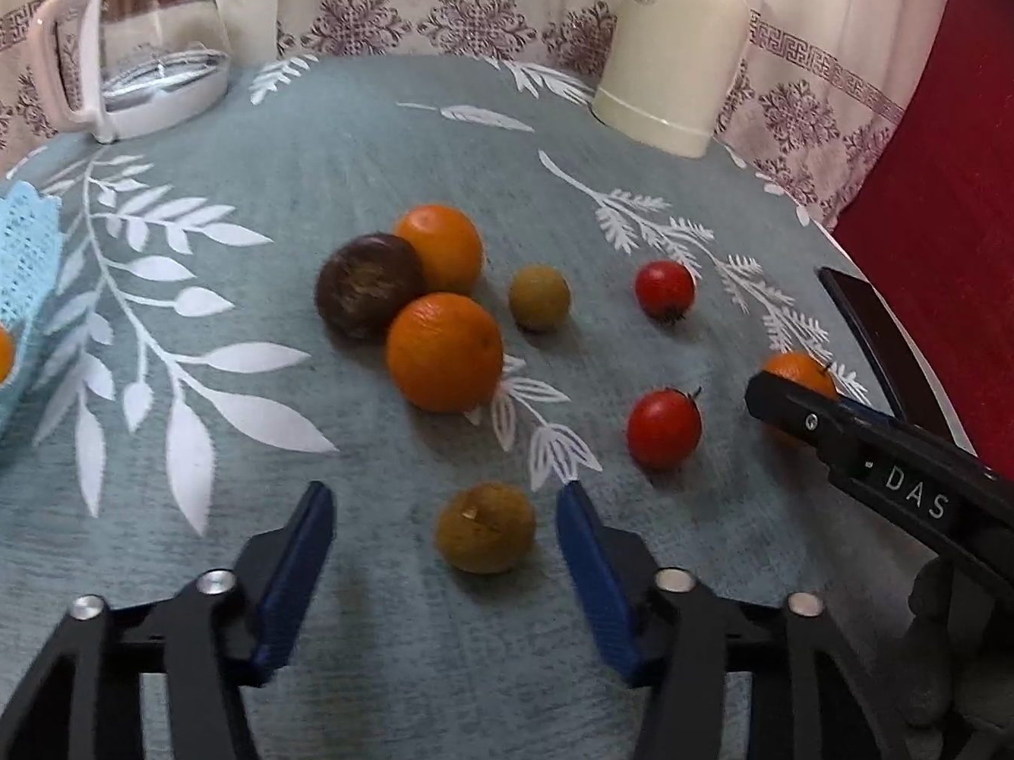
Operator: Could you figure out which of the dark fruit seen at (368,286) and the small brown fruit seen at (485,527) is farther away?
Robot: The dark fruit
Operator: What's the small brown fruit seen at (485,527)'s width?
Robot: About 2.7 cm
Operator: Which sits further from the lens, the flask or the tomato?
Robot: The flask
